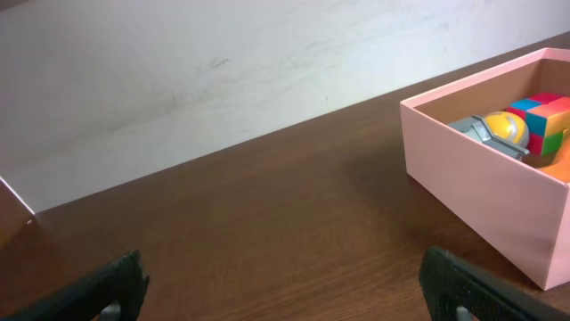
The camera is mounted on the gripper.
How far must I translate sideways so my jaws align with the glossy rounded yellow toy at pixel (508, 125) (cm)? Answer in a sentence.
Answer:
Compared with the fingertips, the glossy rounded yellow toy at pixel (508, 125) sits off to the side by 24.4 centimetres to the right.
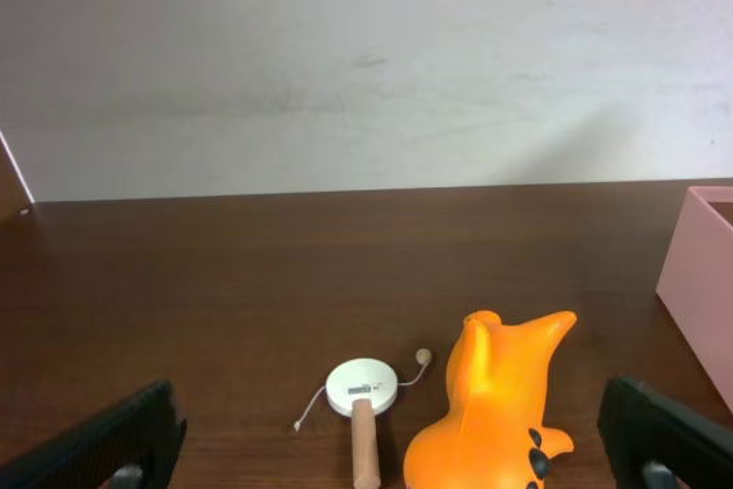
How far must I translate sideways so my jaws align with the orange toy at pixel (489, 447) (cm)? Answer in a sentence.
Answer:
Compared with the fingertips, the orange toy at pixel (489, 447) sits off to the side by 4.5 centimetres to the right.
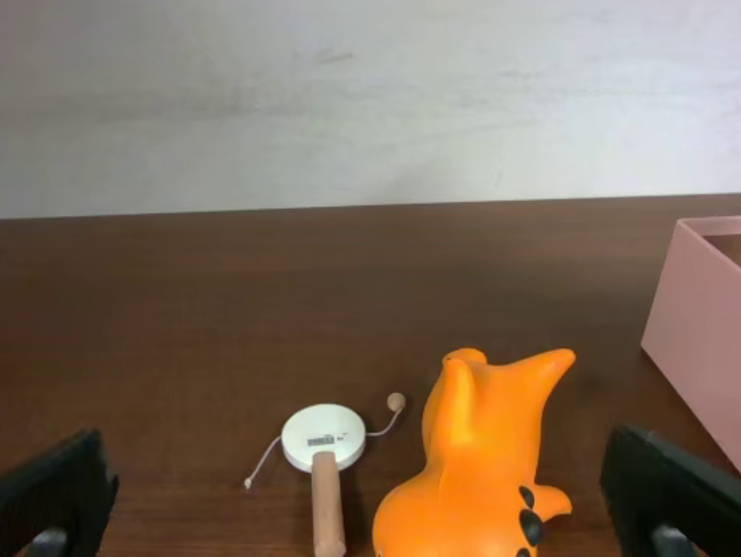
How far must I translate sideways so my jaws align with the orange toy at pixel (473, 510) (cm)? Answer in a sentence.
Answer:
Compared with the fingertips, the orange toy at pixel (473, 510) sits off to the side by 4.5 centimetres to the right.
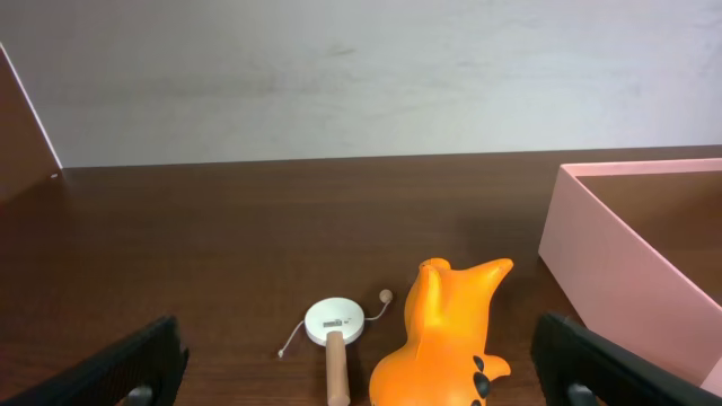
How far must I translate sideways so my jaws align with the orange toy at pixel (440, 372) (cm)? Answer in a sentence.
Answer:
Compared with the fingertips, the orange toy at pixel (440, 372) sits off to the side by 4.5 centimetres to the right.
